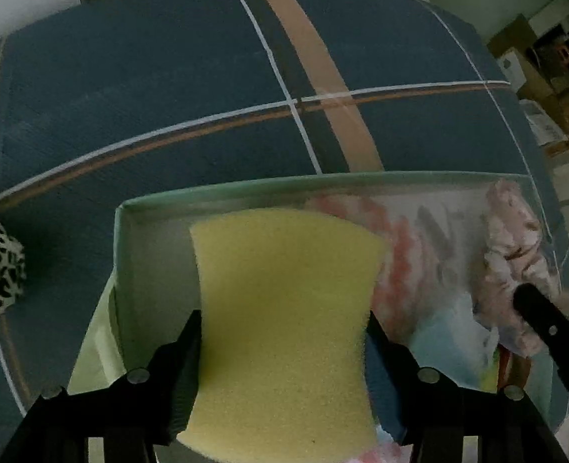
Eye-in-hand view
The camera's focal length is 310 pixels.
Prompt: What is the Euclidean distance between the point at <230, 229> and the yellow sponge seen at <285, 335>? Answer in metres. A rough figure will do.
Response: 0.04 metres

Prompt: What distance is the yellow sponge seen at <285, 335> from the camera at? Answer in metres. A rough figure will do.
Response: 0.10 metres

Prompt: So is the point at <234, 258> further from the camera than 0.27 metres, would you say? (yes/no)
Response: no

Prompt: Find the distance between the point at <537, 179> and the camera. Answer in metres. A rough figure will do.
Response: 0.25 metres

